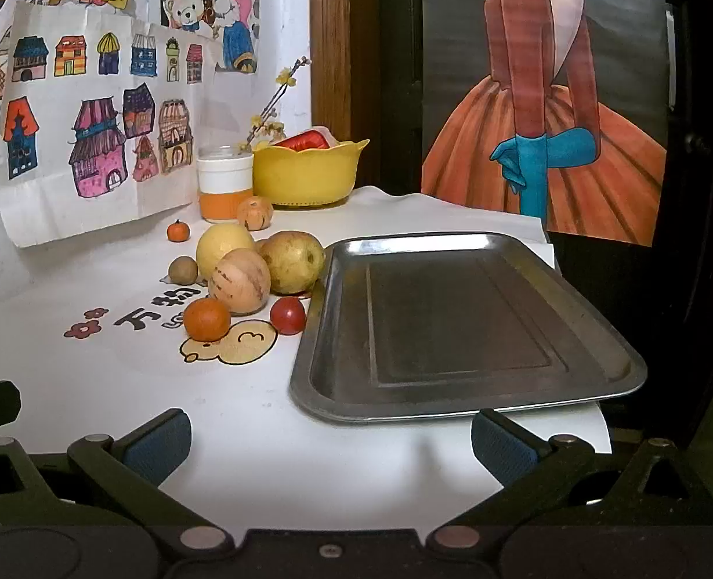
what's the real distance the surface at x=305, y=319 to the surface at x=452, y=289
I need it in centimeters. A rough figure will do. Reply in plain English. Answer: Measured in 3D, the distance from the surface at x=305, y=319 to the surface at x=452, y=289 is 13 centimeters.
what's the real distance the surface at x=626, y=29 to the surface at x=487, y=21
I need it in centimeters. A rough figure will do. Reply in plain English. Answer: Measured in 3D, the distance from the surface at x=626, y=29 to the surface at x=487, y=21 is 34 centimeters.
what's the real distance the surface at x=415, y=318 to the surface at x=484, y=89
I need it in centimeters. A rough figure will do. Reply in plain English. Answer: Measured in 3D, the distance from the surface at x=415, y=318 to the surface at x=484, y=89 is 76 centimeters.
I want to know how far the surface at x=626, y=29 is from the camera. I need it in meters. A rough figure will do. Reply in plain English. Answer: Looking through the camera, the surface at x=626, y=29 is about 0.71 meters away.
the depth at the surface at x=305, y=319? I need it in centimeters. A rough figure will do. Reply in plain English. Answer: Relative to the camera, the surface at x=305, y=319 sits at a depth of 29 centimeters.
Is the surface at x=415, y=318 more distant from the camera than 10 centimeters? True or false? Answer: True.
